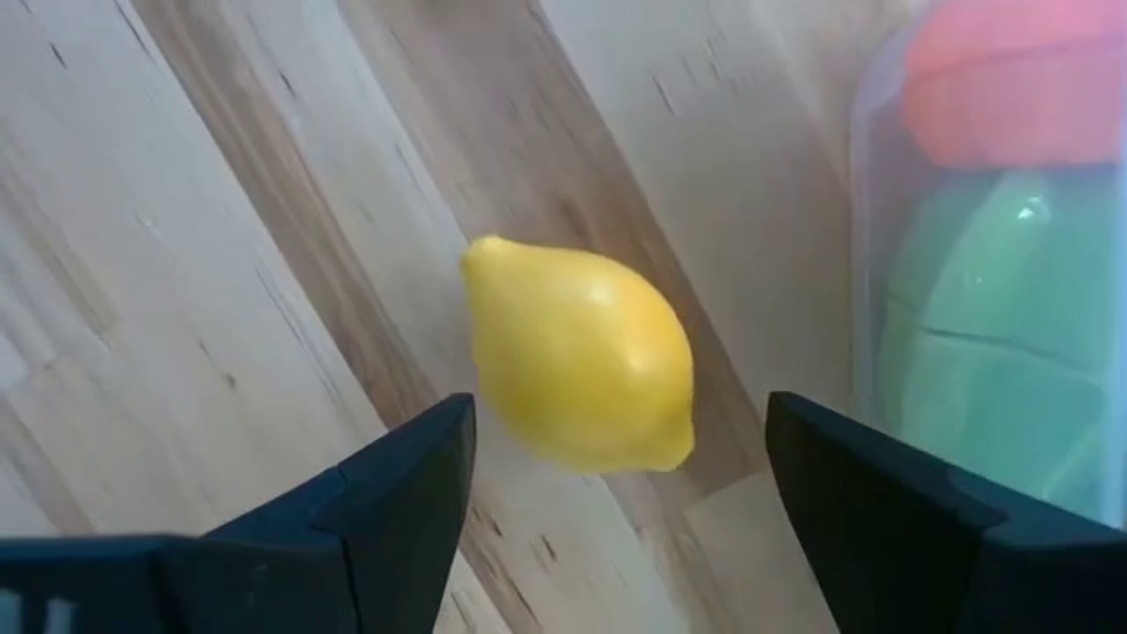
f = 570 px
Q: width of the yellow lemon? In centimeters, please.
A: 4.6
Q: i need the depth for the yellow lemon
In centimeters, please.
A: 10.9
